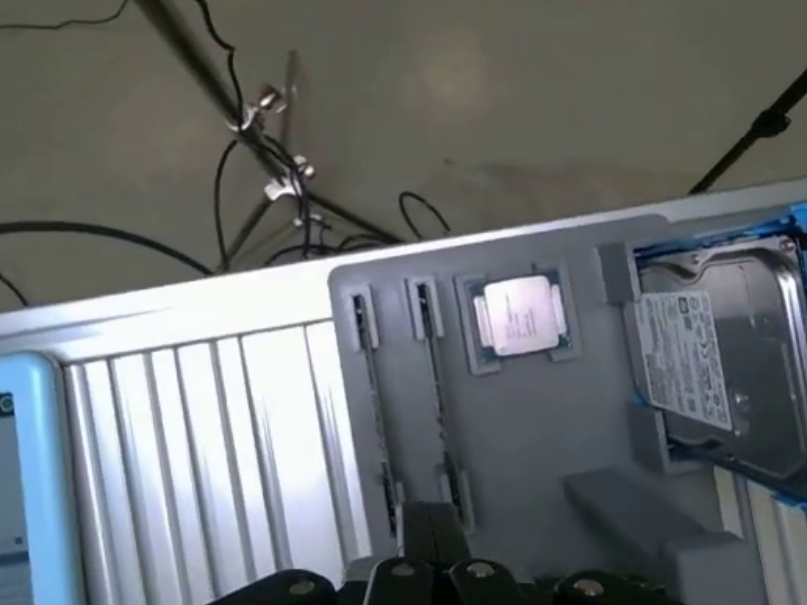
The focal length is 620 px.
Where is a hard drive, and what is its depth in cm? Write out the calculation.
Position in the image: (729, 363)
Edge pixels: (705, 248), (746, 474)
Size in the image = √((746 − 705)² + (474 − 248)²) = 230 px
Actual size ≈ 10.0 cm
Depth = focal length × actual size / size in the image = 620 × 10.0 / 230 = 27.0 cm
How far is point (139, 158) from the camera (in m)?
1.23
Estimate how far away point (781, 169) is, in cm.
124.0
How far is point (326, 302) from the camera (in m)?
0.37
